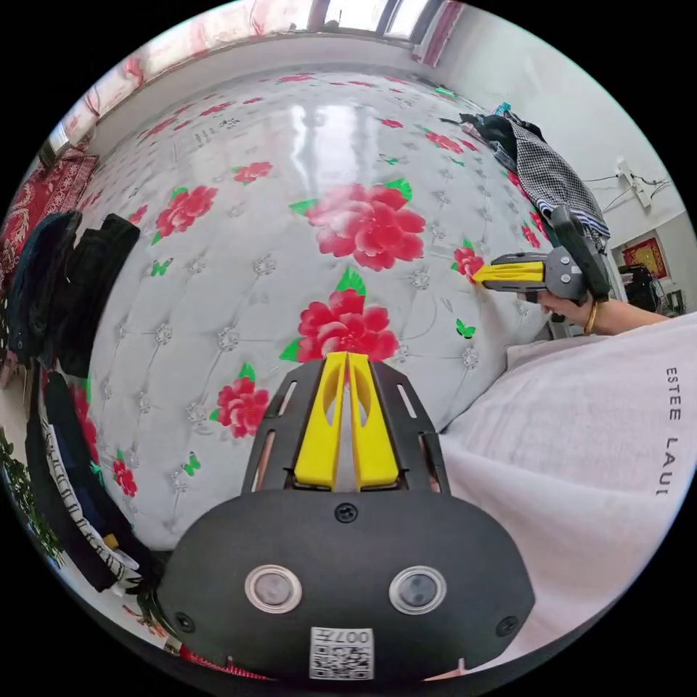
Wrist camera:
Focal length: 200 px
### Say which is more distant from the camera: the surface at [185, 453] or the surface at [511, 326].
surface at [511, 326]

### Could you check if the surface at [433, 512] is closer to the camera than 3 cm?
no

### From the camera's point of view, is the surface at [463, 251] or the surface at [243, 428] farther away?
surface at [463, 251]

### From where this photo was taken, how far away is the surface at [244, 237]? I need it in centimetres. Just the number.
31.3

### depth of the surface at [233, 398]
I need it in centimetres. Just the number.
27.9

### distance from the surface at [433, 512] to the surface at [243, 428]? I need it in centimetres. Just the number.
30.4

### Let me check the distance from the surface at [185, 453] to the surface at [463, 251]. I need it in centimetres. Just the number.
65.8

